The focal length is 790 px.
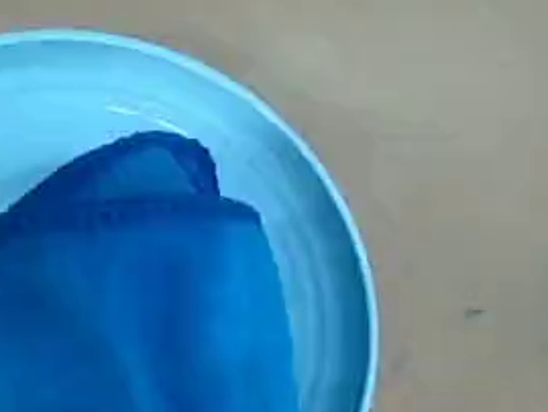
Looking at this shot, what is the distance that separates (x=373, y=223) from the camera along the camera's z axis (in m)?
0.284

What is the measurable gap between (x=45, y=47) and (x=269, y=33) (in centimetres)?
7.5

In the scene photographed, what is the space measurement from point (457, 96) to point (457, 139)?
0.015 meters

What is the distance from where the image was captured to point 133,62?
247mm

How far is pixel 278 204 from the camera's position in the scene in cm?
26.8

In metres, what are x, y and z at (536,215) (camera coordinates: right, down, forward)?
(0.095, 0.004, 0.292)

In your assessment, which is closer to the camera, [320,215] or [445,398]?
[320,215]

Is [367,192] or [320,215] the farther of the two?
[367,192]

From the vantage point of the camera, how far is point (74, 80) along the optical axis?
0.830ft

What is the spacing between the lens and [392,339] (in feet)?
0.944

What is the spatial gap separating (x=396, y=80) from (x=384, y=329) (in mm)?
88

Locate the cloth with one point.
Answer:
(125, 372)

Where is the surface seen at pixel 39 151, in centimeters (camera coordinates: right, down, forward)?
(-7.7, -1.7, 25.9)

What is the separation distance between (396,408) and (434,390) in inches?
0.63

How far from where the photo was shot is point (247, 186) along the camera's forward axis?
0.878 ft

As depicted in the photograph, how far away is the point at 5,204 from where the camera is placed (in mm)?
260

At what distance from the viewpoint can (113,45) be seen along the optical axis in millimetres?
240
